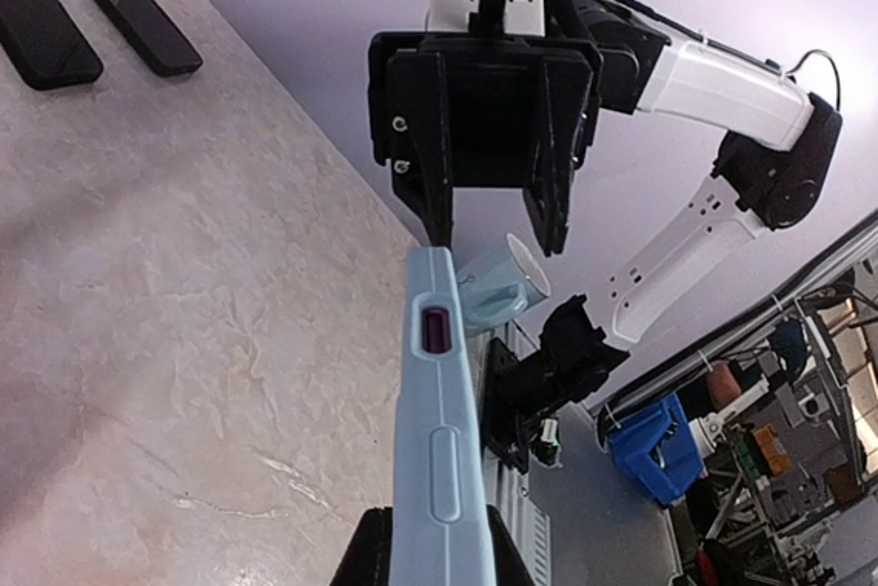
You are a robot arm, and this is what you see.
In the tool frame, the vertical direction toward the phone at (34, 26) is up.
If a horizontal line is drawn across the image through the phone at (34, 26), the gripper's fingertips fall below it.
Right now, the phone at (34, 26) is 42.0 centimetres from the gripper tips.
